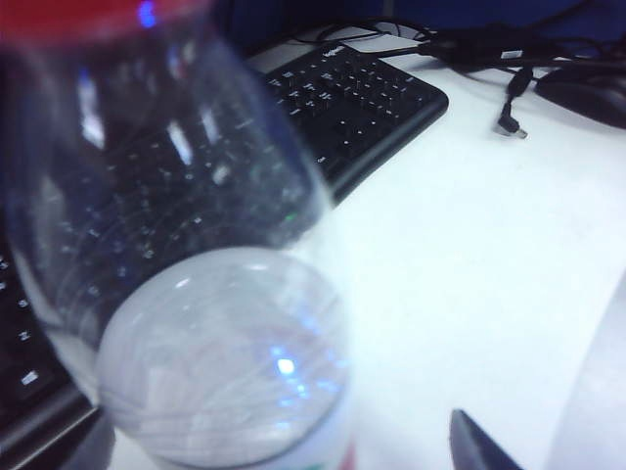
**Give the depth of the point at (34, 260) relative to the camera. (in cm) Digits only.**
26.5

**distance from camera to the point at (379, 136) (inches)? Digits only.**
14.8

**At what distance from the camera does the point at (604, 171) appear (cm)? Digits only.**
36.2

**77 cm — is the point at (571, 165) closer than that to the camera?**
yes

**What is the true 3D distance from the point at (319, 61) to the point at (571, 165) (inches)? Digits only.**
9.8

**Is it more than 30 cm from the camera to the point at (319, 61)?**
yes

